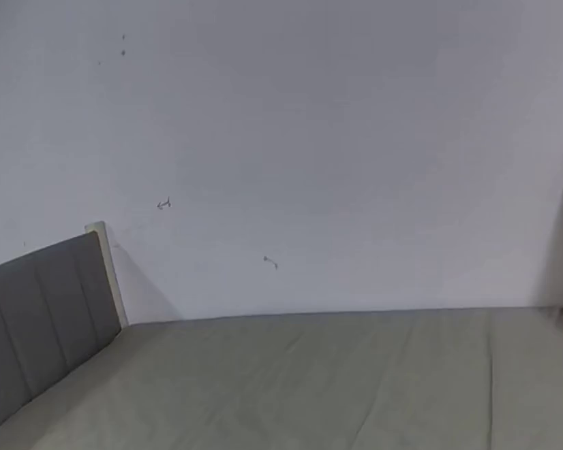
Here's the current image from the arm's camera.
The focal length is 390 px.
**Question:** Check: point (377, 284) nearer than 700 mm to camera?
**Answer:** No

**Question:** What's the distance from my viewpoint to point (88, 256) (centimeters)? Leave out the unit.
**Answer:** 120.0

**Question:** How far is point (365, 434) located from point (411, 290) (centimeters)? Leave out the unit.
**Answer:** 62.3

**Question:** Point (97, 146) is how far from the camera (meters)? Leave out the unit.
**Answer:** 1.278

